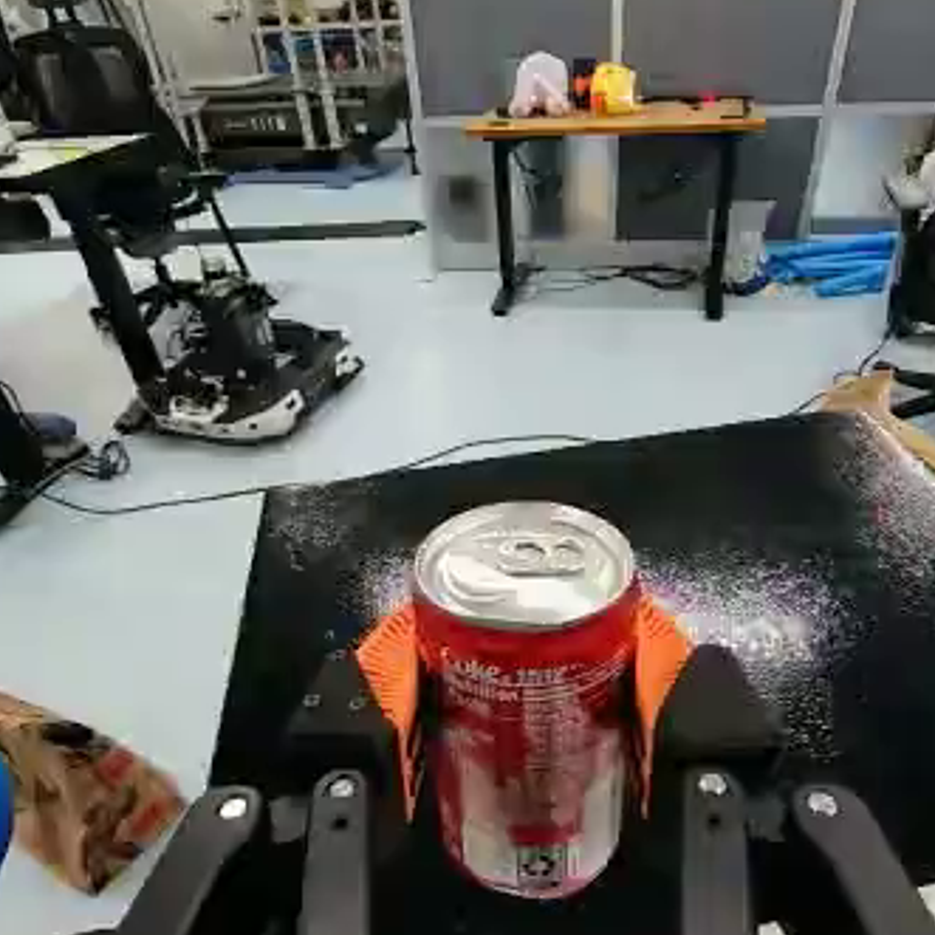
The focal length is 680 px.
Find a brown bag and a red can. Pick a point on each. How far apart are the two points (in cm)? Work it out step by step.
Brown bag: pixel (88, 797), depth ≈ 96.2 cm
Red can: pixel (523, 586), depth ≈ 16.6 cm
Difference across the image ≈ 73.8 cm
Depth difference = 96.2 - 16.6 = 79.6 cm
Distance = √(difference across the image² + depth difference²) = √(73.8² + 79.6²) = 108.5 cm
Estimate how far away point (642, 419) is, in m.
2.129
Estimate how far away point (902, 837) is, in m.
0.274
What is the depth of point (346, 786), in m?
0.124
